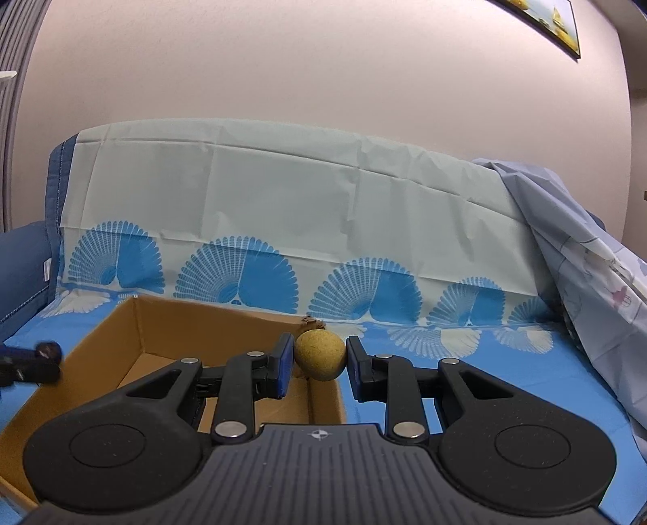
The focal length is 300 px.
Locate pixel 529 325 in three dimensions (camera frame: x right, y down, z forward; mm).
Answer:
(636, 162, 750)

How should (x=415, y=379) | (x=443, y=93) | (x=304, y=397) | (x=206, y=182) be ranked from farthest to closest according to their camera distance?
1. (x=443, y=93)
2. (x=206, y=182)
3. (x=304, y=397)
4. (x=415, y=379)

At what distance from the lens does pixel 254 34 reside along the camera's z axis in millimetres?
642

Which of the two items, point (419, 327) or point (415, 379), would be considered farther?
point (419, 327)

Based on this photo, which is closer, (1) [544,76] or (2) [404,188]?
(2) [404,188]

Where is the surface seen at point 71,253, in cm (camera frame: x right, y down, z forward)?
(-59.4, -4.6, 53.9)

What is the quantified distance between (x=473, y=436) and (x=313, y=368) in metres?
0.082

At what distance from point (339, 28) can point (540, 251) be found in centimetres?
89.6

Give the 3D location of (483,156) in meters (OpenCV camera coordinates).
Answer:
(0.519, -0.368, 0.815)

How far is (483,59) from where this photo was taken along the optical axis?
73.3cm

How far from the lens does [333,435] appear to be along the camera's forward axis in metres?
0.056

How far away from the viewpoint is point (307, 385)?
41.9 cm

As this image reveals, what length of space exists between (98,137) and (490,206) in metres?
1.032

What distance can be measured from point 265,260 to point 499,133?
85.7 cm

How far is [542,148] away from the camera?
0.839 metres

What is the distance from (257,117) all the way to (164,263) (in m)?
0.442

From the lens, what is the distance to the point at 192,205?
0.598m

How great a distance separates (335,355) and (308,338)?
0.014 metres

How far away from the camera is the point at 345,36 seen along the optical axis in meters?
0.675

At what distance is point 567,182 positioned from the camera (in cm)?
89.1

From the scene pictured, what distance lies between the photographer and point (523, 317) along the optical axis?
76.4 centimetres

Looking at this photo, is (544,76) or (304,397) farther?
(544,76)

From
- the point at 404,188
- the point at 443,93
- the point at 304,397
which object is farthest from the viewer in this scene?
the point at 443,93
